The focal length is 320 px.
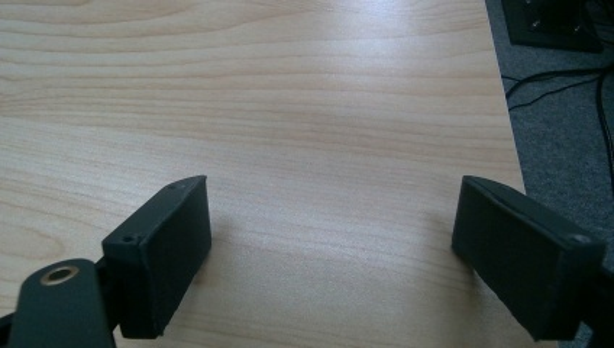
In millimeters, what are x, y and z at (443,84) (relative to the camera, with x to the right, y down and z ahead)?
(61, -39, 138)

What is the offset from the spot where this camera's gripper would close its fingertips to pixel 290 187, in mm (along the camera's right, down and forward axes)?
(-15, -1, 6)

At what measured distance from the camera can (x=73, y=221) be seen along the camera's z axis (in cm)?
10.9

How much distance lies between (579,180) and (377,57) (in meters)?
1.01

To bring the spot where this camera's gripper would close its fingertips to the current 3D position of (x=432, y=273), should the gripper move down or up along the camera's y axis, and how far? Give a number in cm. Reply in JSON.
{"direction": "down", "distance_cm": 2.6}

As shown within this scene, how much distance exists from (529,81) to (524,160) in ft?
1.05

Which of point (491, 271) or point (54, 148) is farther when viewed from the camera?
point (54, 148)

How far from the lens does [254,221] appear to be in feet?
0.37

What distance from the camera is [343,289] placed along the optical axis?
0.10m

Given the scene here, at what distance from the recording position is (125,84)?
13.7 centimetres

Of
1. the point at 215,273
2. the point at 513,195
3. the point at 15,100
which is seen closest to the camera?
the point at 513,195

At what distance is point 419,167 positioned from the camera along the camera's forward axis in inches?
4.76

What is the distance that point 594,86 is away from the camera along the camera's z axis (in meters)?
1.02

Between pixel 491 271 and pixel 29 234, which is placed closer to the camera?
pixel 491 271

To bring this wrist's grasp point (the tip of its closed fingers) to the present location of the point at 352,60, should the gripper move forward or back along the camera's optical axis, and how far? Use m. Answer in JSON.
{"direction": "forward", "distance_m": 0.033}

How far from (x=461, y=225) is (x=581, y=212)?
99.2 centimetres

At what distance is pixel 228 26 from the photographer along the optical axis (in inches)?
6.10

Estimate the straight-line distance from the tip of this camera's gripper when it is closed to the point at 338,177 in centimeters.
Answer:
1.0

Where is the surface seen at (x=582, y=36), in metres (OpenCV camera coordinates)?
(0.978, -0.483, 1.108)

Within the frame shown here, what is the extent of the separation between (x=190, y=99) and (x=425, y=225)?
0.11m

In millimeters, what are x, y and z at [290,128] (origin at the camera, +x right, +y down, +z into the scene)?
(-7, -18, 129)

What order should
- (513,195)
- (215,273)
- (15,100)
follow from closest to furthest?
(513,195), (215,273), (15,100)

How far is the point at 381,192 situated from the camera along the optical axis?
0.384ft

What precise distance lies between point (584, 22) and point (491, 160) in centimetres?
148.9

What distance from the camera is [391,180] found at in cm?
11.9

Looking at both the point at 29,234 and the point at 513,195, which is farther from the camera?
the point at 29,234

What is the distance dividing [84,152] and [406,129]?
127 mm
